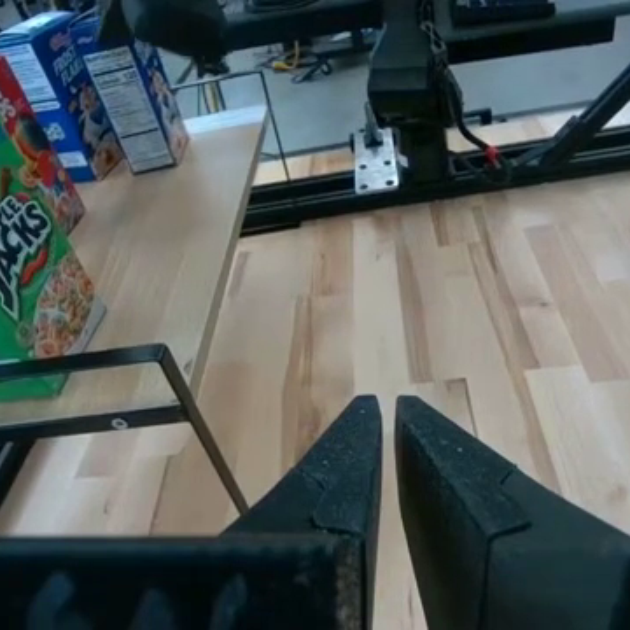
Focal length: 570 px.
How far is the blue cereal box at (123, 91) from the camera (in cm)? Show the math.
Physical size ~ 5.7 cm
Edge pixels: (101, 101), (164, 73)
Size in pixels = sqrt((164 - 101)**2 + (101 - 73)**2) = 69 px
Distance = focal length * physical size / size in pixels = 570 * 5.7 / 69 = 47.1 cm
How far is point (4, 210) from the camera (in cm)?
26.0
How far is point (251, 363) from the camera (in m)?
0.500
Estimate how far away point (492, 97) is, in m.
2.963
